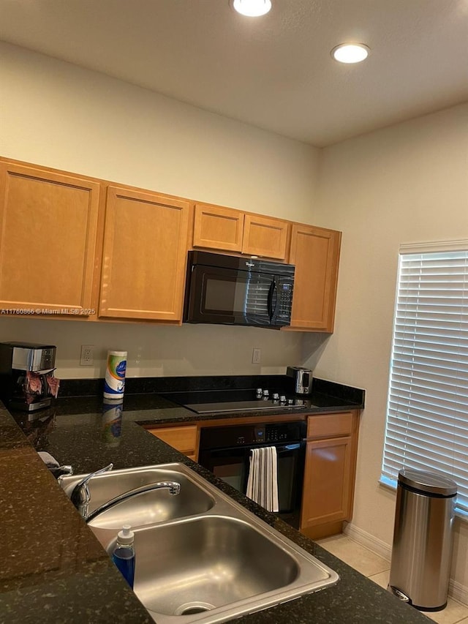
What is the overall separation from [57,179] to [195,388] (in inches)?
64.2

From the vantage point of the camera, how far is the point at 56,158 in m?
2.71

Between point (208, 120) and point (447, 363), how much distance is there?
222cm

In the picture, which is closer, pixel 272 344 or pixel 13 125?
pixel 13 125

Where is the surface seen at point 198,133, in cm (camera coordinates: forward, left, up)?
(320, 24, 121)

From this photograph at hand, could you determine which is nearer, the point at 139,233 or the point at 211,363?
the point at 139,233

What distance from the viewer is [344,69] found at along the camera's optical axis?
8.27ft

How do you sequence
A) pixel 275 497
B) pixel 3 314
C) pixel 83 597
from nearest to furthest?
pixel 83 597, pixel 3 314, pixel 275 497

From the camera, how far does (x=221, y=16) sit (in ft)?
6.97

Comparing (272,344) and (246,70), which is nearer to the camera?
(246,70)

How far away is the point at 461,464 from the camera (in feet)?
8.71

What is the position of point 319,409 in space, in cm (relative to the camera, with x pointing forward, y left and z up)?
(306, -56, -63)

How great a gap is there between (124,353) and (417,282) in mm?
1872

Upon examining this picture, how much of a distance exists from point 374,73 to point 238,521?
7.70ft

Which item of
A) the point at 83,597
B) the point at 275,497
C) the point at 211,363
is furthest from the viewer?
the point at 211,363

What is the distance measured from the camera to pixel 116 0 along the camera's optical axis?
2.08 metres

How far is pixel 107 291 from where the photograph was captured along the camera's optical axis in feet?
8.38

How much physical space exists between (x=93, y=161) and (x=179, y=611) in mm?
2427

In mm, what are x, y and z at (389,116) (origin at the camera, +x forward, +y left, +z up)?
(3078, -1019, 1281)

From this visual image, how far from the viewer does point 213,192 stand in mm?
3283

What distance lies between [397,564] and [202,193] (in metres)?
2.57

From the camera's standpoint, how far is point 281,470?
295 centimetres

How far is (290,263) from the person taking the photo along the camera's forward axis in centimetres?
326
